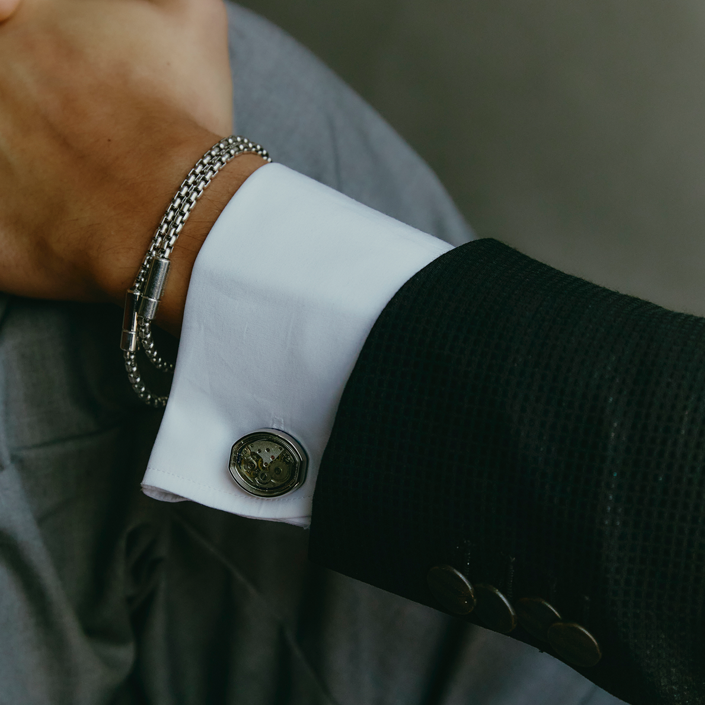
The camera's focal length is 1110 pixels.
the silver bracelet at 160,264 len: 8 cm
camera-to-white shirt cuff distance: 30 cm
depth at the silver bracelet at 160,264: 32 cm
